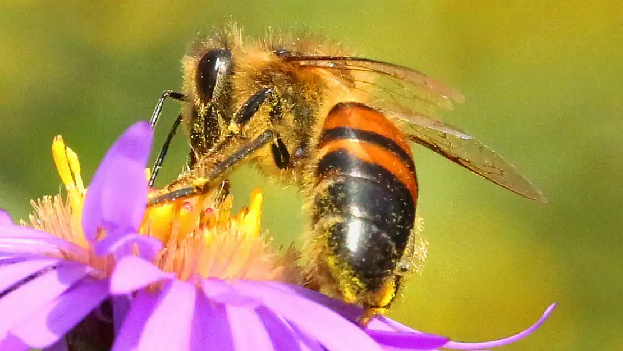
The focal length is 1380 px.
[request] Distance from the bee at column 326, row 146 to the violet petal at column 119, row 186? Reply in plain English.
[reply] Around 0.9cm.
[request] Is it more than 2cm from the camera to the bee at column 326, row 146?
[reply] yes
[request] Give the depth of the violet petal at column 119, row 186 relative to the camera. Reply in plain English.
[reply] Approximately 4.2cm.
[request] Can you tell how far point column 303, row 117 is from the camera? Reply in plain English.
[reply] Around 5.0cm.
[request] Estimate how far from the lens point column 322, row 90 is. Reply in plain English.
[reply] Point column 322, row 90 sits about 5.0cm away.
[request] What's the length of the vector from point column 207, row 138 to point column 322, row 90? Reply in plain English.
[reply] I'd say 0.5cm.
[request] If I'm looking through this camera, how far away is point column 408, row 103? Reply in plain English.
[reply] That's 5.3cm.
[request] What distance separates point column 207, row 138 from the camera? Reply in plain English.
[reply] Somewhere near 5.1cm.
